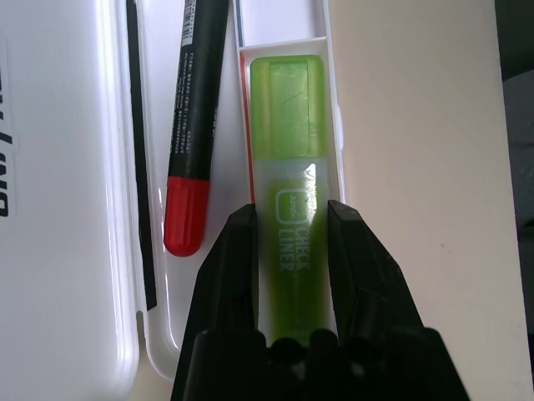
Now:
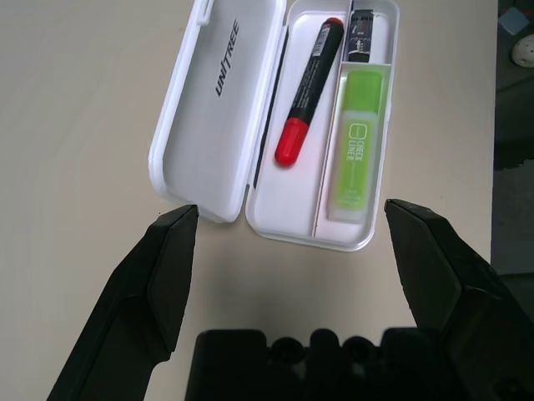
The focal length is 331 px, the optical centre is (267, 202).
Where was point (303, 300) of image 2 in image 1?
out of view
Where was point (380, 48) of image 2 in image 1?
[299, 3]
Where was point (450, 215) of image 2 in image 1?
[458, 279]
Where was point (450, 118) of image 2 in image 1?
[434, 111]
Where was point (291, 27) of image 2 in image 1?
out of view
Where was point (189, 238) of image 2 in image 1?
on the gripper
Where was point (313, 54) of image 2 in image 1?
[183, 41]
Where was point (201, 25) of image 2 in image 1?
out of view
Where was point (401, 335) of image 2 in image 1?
on the gripper
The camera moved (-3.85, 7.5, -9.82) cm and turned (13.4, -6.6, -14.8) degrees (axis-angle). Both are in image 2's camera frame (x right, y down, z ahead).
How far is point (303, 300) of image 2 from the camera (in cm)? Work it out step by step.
In image 1: out of view, so can't triangulate
Depth ~ 21.0 cm
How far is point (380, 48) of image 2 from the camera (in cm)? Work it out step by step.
In image 1: (299, 3)
Lens distortion: small
Corrected for the turn = (299, 3) rotated by (-13.4, 6.6, 14.8) degrees = (370, 111)
Disparity in y = 111 - 48 = 63 px
Pixels from centre = 111 - 202 = -91 px
Depth = (focal length * move down - pixels from centre * move ahead) / disparity = (331 * 7.5 - (-91) * (-9.82)) / 63 = (2482.5 - 893.62) / 63 = 1588.88 / 63 = 25.2 cm
